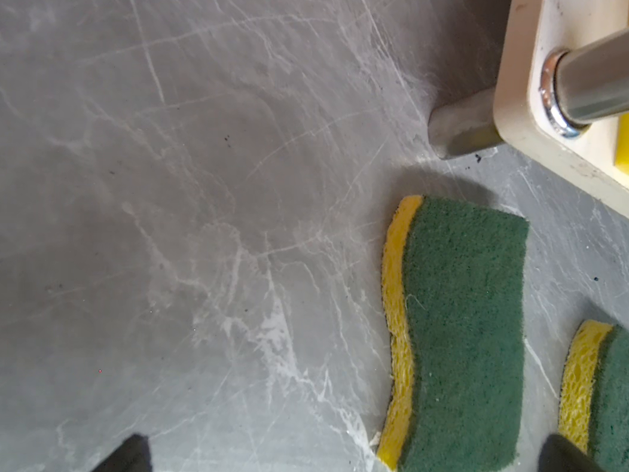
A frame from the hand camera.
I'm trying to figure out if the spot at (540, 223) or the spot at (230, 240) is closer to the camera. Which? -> The spot at (230, 240)
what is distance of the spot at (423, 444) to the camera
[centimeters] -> 16.4 cm
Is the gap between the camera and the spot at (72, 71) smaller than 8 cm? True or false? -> False
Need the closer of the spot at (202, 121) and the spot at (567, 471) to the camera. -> The spot at (567, 471)
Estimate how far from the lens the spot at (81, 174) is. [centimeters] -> 13.7 cm
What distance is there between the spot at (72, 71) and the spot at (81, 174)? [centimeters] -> 3.1 cm
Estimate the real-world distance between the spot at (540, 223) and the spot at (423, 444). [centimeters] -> 14.3 cm
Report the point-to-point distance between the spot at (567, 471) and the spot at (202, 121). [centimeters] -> 14.6 cm
